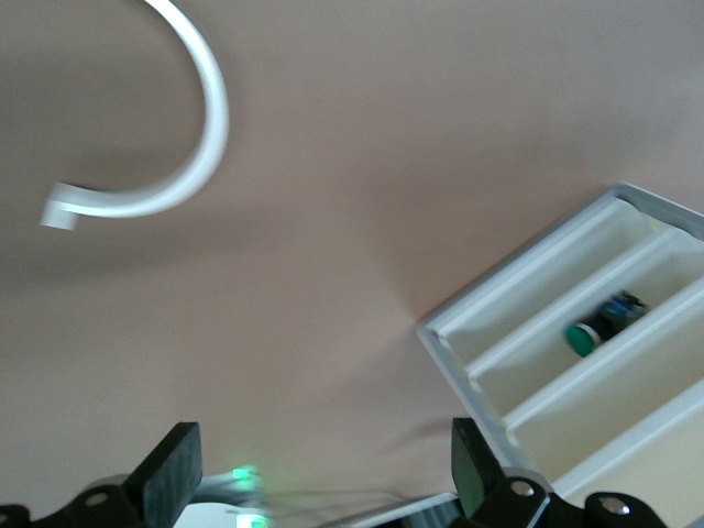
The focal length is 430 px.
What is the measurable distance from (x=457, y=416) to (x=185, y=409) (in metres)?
0.382

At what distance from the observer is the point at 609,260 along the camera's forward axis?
1.627ft

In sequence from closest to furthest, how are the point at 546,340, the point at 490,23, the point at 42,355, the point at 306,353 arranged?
the point at 490,23
the point at 42,355
the point at 546,340
the point at 306,353

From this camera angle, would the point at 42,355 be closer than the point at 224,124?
No

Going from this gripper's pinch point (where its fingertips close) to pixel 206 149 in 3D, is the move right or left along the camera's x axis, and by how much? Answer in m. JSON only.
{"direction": "left", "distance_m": 0.100}

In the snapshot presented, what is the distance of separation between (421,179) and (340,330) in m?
0.185

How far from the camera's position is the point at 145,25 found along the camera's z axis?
0.276 m

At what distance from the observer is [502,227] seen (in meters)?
0.459

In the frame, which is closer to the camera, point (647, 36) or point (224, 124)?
point (224, 124)

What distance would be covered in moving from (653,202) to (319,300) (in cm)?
35.4

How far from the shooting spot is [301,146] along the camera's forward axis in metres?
0.349

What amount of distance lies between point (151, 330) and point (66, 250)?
0.103m

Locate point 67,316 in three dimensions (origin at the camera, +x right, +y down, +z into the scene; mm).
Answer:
(-250, 41, 366)

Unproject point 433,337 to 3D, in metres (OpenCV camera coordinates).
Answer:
(0.089, 0.077, 0.484)

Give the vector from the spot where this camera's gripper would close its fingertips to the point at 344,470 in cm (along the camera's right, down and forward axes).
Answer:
(-0.5, 23.3, 45.7)

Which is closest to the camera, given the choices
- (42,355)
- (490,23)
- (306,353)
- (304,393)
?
(490,23)

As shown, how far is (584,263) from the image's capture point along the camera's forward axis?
488mm

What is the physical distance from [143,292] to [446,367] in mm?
303

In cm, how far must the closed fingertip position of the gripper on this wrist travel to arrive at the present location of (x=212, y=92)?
24.2

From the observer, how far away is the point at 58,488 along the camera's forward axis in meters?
0.471

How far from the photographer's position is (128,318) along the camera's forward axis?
38.5cm

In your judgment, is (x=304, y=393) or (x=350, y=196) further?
(x=304, y=393)

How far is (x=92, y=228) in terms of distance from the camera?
33.4 cm

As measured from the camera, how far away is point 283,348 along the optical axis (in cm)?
45.9

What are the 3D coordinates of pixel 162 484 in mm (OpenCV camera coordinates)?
(-55, 61, 120)

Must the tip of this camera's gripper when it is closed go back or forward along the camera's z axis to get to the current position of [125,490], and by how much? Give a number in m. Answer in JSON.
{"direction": "back", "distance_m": 0.053}

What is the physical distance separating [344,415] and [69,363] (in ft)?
1.032
